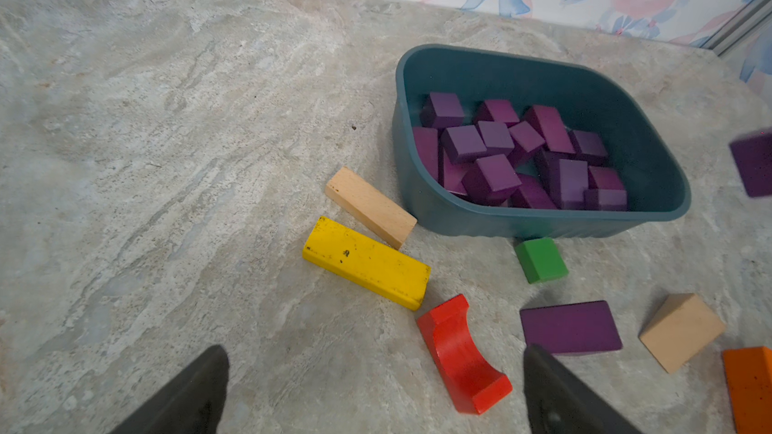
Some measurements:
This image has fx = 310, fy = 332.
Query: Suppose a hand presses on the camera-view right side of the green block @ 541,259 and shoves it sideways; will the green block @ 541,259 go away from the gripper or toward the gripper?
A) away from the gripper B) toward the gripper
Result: B
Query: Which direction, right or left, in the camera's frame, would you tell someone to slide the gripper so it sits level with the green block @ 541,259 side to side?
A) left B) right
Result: B
